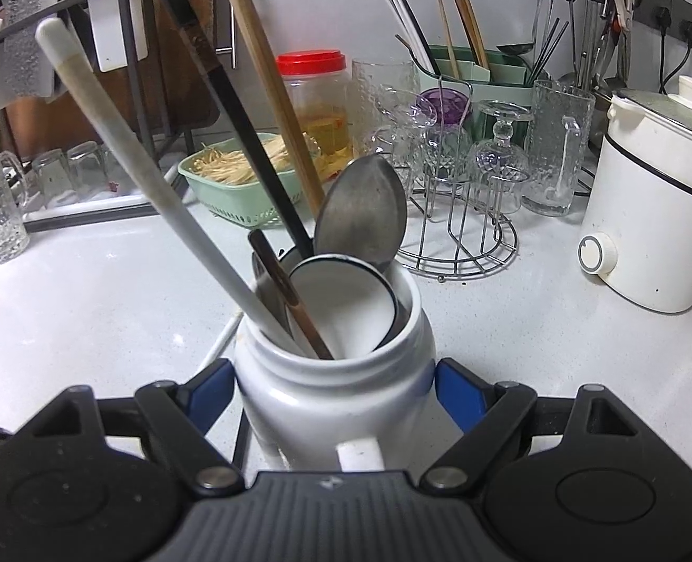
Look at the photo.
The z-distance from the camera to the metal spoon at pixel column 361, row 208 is 111 mm.
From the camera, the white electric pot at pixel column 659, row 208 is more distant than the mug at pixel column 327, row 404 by 149 mm.
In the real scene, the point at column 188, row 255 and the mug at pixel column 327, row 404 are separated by 330 mm, point to point.
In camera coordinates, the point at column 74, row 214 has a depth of 438 mm.
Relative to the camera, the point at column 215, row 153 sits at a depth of 444 mm.
